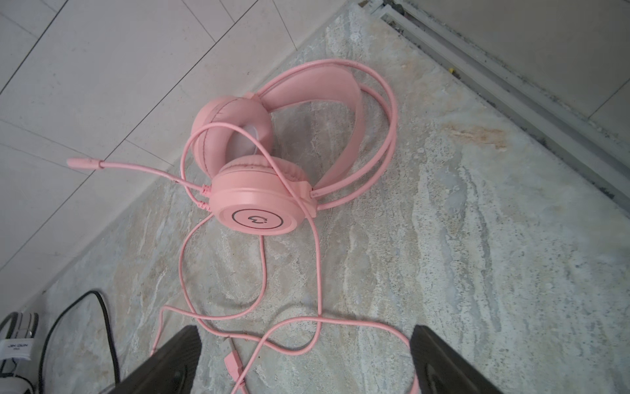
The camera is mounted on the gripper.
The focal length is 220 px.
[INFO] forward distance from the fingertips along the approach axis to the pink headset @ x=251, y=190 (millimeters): 114
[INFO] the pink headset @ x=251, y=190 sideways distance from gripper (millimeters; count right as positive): -42
